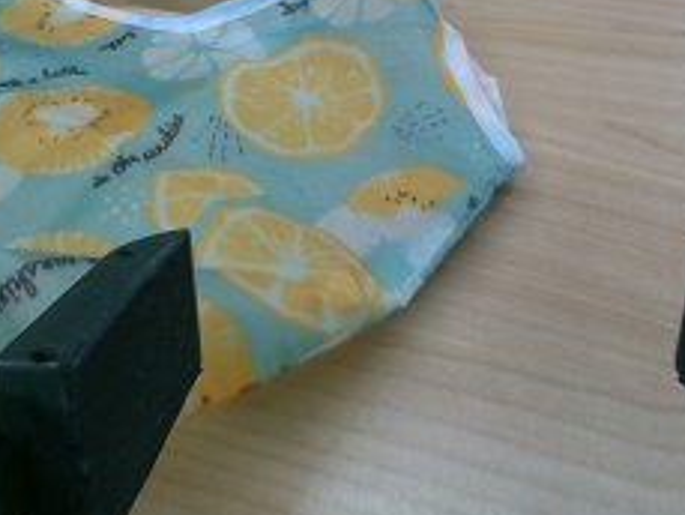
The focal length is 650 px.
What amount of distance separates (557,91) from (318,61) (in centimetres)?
8.7

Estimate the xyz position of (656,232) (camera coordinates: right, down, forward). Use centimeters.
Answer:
(9.3, -0.8, 18.6)

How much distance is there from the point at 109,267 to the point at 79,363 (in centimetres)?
2.2

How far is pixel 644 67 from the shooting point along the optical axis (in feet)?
0.74

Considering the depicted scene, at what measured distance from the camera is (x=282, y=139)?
0.20m

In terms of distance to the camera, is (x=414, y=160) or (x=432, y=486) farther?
(x=414, y=160)

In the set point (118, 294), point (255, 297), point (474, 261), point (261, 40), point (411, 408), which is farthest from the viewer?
point (261, 40)

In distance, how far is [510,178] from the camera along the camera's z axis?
20.4cm

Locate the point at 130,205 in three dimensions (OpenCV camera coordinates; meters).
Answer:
(-0.057, -0.014, 0.178)

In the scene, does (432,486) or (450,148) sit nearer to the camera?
(432,486)

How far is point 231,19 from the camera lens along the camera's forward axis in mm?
230

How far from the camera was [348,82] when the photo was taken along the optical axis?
0.20 meters

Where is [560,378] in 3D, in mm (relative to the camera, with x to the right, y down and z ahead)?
(56, 31, 164)

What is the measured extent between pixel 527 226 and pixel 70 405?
15.3cm

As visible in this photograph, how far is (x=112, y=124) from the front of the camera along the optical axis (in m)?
0.20

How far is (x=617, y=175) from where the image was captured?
20.0 cm

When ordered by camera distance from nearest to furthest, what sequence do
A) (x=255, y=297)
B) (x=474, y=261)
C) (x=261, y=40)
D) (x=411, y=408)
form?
(x=255, y=297), (x=411, y=408), (x=474, y=261), (x=261, y=40)

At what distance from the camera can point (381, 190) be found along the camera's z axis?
185 mm

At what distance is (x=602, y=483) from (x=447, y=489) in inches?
1.41

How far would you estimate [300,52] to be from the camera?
0.682 feet

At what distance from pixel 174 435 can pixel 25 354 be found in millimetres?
107

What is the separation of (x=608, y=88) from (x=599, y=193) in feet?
0.17

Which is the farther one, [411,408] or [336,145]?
[336,145]
